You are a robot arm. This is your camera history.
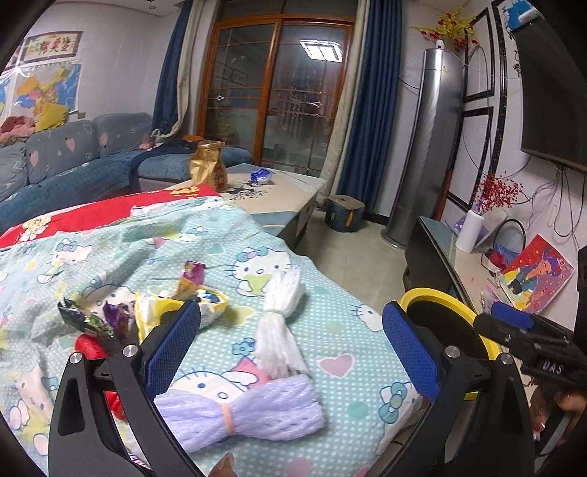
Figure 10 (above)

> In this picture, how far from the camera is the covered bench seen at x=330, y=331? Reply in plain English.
That's 9.6 inches.
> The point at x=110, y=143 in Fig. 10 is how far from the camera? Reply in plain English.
69.9 inches, roughly.
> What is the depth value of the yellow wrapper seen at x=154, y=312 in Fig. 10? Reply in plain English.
I'd estimate 7.4 inches.
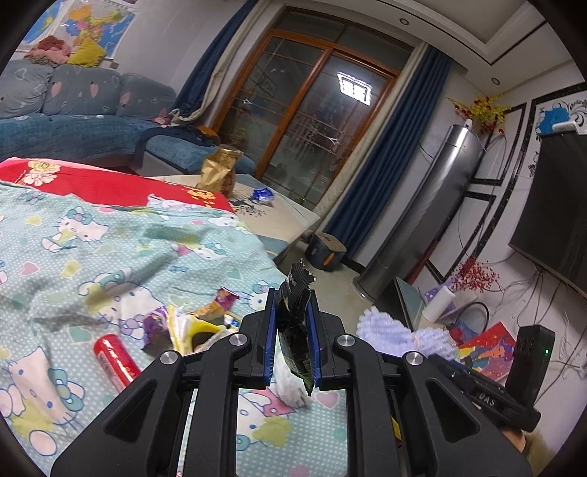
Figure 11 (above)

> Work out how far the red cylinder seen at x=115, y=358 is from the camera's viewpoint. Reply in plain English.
About 5.3 inches.
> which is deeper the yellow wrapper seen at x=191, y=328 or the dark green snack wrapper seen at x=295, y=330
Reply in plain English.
The yellow wrapper is the more distant one.
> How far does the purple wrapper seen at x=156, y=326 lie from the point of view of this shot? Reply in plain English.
About 7.2 inches from the camera.
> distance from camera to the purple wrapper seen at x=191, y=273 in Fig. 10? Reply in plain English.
Roughly 9.5 inches.
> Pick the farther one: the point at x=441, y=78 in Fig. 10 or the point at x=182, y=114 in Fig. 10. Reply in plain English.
The point at x=182, y=114 in Fig. 10 sits farther back.
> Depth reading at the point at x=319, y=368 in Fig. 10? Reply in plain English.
I'd say 7.7 inches.
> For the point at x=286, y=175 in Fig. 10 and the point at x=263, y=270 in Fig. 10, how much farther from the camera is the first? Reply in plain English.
Estimated 48.2 inches.
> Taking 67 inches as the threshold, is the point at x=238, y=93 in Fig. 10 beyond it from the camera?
yes
